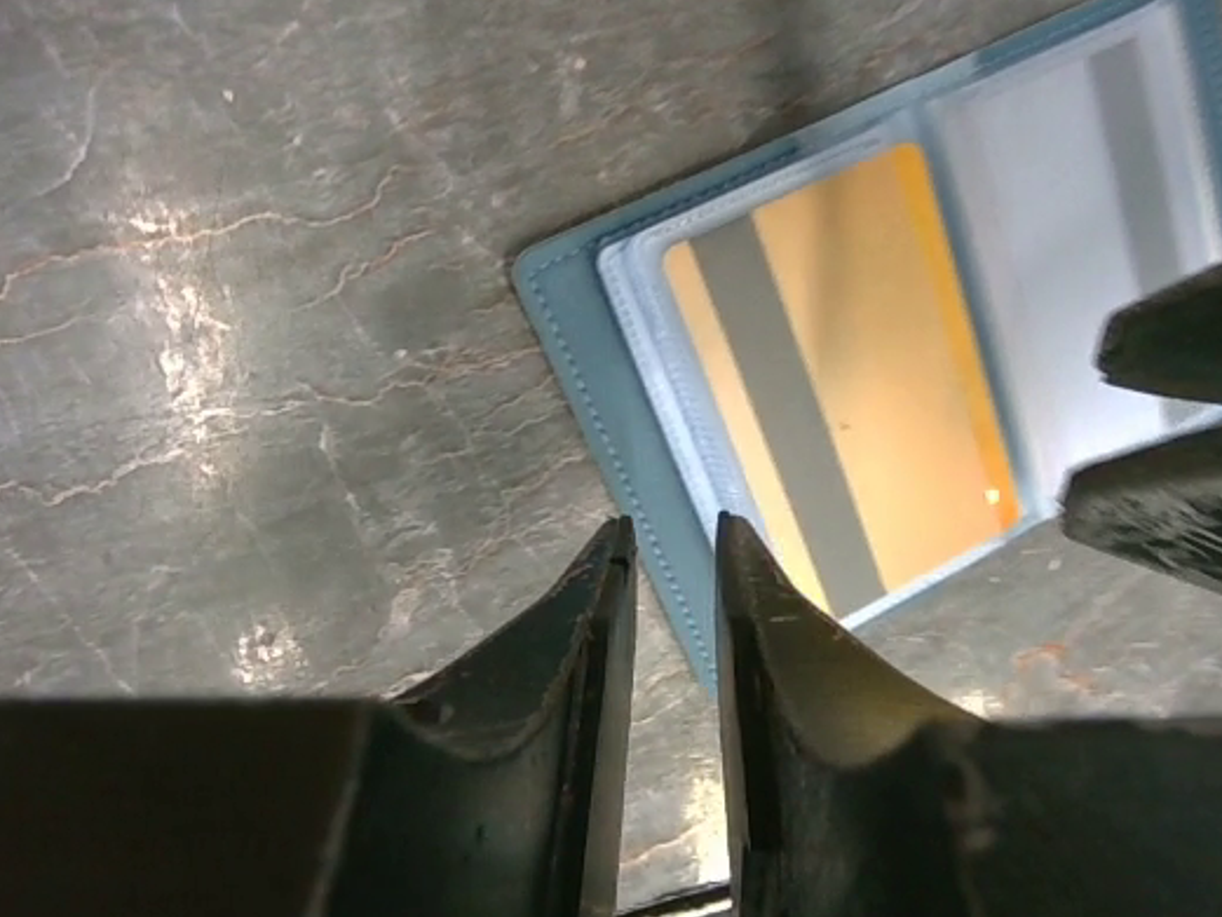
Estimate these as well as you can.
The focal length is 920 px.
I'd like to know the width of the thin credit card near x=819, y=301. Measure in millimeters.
55 mm.
